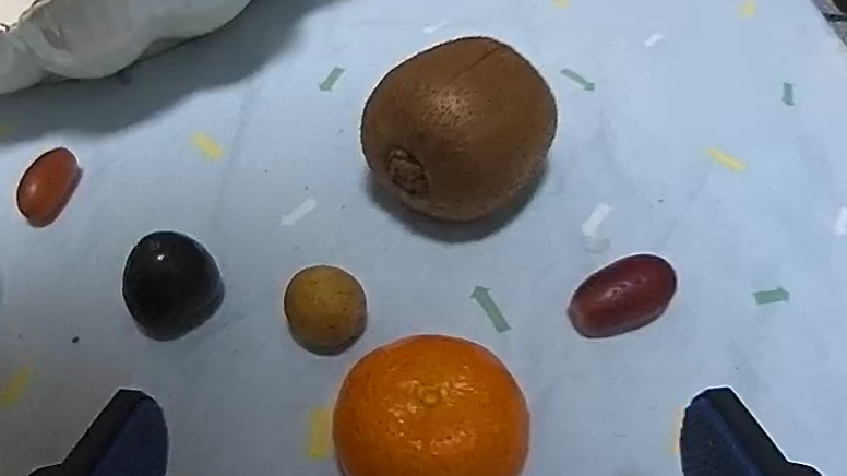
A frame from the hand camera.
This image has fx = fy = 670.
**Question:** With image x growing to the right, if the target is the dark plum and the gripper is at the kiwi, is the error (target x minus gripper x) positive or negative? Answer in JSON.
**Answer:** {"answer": "negative"}

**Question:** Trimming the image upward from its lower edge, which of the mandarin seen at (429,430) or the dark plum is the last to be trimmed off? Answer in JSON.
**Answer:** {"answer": "the dark plum"}

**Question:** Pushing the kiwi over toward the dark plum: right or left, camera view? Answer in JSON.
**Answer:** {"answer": "left"}

